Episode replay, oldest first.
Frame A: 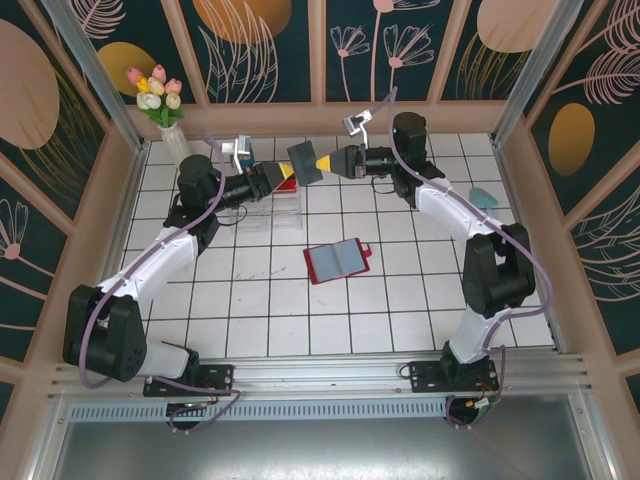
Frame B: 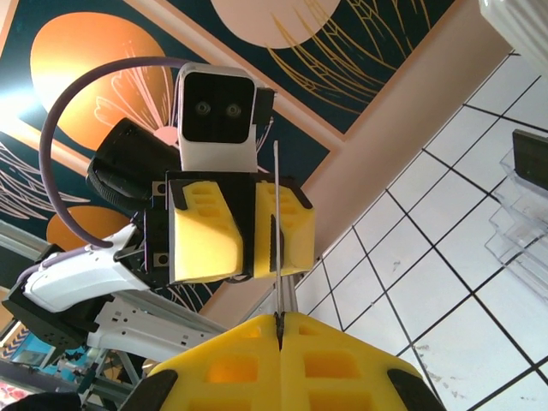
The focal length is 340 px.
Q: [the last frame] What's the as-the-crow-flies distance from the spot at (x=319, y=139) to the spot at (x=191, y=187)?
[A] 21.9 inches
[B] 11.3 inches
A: A
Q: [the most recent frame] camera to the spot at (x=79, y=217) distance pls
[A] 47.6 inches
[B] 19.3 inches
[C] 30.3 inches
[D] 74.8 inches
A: C
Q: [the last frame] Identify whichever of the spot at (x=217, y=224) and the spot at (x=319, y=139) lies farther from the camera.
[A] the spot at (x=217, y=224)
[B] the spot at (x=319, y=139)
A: B
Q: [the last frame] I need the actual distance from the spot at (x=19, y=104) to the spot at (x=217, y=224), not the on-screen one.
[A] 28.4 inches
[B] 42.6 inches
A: A
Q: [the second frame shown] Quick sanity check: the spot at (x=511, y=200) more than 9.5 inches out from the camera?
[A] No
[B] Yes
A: B
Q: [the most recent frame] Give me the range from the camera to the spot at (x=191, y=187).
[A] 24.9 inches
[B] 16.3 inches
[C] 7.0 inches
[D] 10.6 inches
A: C
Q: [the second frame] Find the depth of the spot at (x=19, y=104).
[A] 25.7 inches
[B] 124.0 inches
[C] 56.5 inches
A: A
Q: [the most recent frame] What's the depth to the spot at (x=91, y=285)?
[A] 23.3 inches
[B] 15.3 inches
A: B
